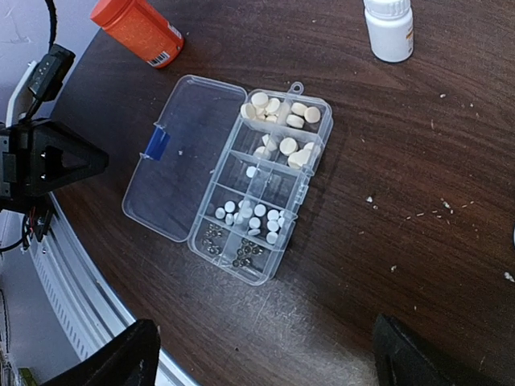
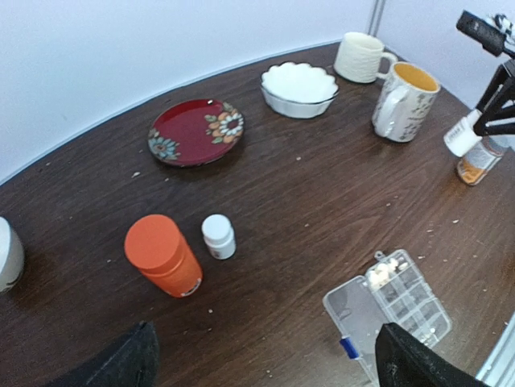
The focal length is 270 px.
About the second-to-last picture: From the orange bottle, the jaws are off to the right as seen in the photo.
